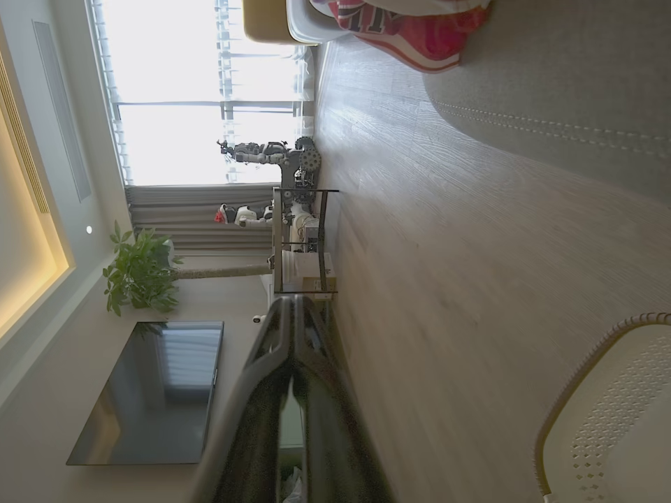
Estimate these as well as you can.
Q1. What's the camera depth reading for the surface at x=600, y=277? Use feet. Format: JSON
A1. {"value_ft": 1.9}

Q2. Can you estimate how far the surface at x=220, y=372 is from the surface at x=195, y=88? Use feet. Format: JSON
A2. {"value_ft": 9.5}

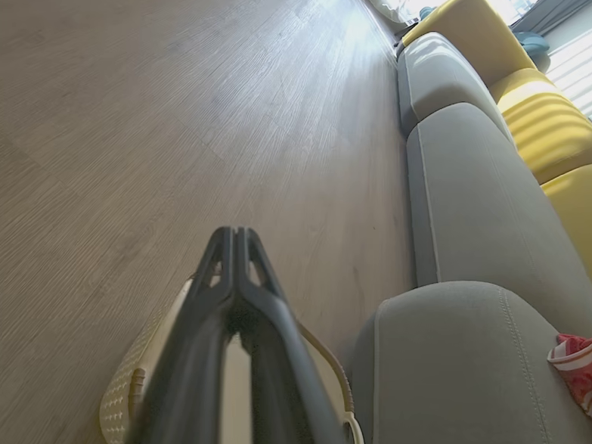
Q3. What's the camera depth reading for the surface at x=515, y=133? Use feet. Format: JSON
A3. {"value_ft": 7.1}

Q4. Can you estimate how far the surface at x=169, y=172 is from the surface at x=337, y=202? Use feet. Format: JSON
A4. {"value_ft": 1.8}

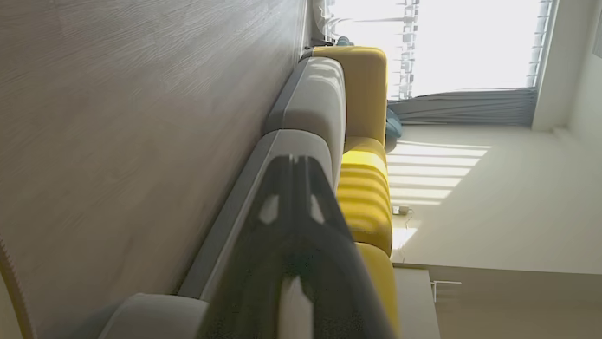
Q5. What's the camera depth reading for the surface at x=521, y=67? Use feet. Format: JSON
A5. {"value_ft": 13.0}

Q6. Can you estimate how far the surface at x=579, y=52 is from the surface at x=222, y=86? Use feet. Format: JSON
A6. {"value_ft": 12.2}

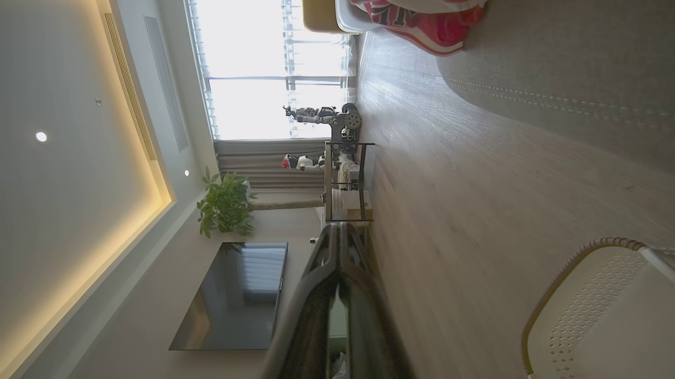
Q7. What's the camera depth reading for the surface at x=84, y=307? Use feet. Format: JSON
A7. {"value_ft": 7.2}

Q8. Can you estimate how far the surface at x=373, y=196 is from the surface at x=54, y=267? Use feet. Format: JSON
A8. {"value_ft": 9.2}

